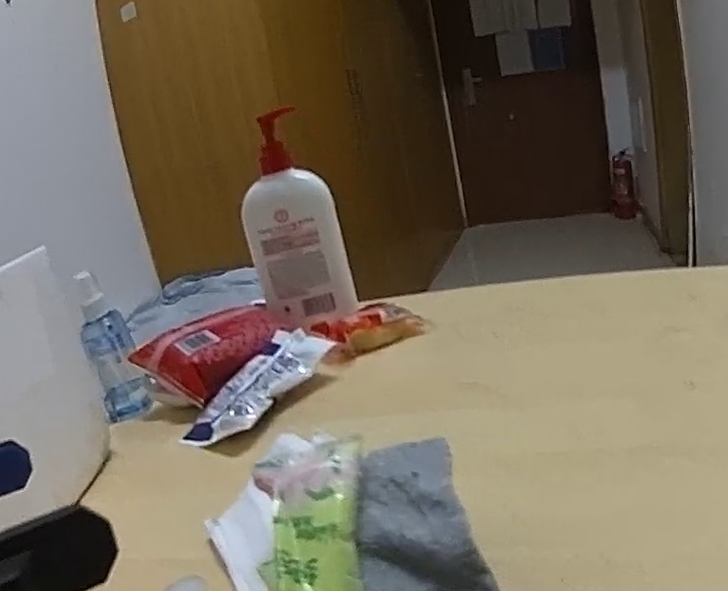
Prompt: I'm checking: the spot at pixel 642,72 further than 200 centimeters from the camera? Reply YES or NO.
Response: YES.

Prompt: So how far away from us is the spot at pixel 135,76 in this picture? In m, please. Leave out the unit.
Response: 1.802

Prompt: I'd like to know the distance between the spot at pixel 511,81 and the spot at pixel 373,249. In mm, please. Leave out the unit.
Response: 2155

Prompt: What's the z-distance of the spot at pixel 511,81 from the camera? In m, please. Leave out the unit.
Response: 3.847

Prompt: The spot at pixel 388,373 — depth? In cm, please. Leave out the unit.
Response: 42.1

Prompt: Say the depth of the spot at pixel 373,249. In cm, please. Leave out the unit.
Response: 237.9

